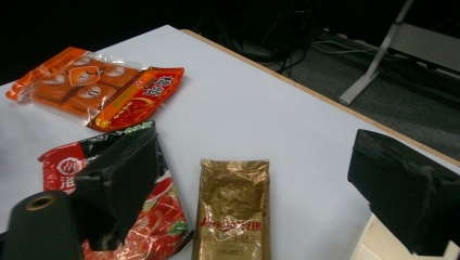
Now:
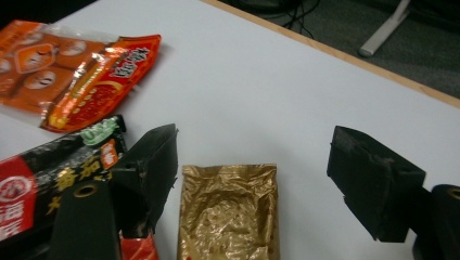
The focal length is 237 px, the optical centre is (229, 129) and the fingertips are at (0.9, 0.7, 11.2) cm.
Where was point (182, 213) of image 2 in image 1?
[201, 189]
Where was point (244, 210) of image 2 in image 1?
[245, 190]
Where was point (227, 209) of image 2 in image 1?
[233, 189]
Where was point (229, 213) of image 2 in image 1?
[235, 191]
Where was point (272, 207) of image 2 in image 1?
[265, 188]
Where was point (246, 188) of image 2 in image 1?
[246, 177]
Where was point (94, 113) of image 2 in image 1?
[132, 119]
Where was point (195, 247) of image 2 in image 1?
[211, 210]
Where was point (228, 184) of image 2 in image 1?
[233, 174]
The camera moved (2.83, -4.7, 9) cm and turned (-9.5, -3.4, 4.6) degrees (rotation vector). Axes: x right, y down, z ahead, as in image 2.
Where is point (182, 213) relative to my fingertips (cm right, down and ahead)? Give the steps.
Same point in image 1: (201, 189)
Lens distortion: small
With the camera's turn undone = (201, 189) rotated by (9.5, 3.4, -4.6) degrees = (219, 150)
Parallax in y = 150 - 213 = -63 px
Pixels from centre = 150 - 129 = 21 px
Depth = (focal length × move down - pixels from centre × move ahead) / parallax = (237 × (-4.7) - 21 × 9) / (-63) = (-1113.9 - 189) / (-63) = -1302.9 / (-63) = 20.7 cm
Right of the camera = (x - centre x) × depth / focal length = (182 - 229) × 20.7 / 237 = -4.1 cm
Down from the camera = (y - centre y) × depth / focal length = (213 - 129) × 20.7 / 237 = 7.3 cm
Offset = (right, down, depth) - fingertips = (-4.1, 7.3, 20.7) - (0.9, 0.7, 11.2) = (-5.0, 6.6, 9.5) cm
Between the fingers? no
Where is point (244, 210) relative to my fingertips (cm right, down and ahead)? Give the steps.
Same point in image 1: (245, 190)
Lens distortion: small
With the camera's turn undone = (245, 190) rotated by (9.5, 3.4, -4.6) degrees = (262, 148)
Parallax in y = 148 - 210 = -62 px
Pixels from centre = 148 - 129 = 19 px
Depth = (focal length × move down - pixels from centre × move ahead) / parallax = (237 × (-4.7) - 19 × 9) / (-62) = (-1113.9 - 171) / (-62) = -1284.9 / (-62) = 20.7 cm
Right of the camera = (x - centre x) × depth / focal length = (244 - 229) × 20.7 / 237 = 1.3 cm
Down from the camera = (y - centre y) × depth / focal length = (210 - 129) × 20.7 / 237 = 7.1 cm
Offset = (right, down, depth) - fingertips = (1.3, 7.1, 20.7) - (0.9, 0.7, 11.2) = (0.4, 6.4, 9.5) cm
Between the fingers? no
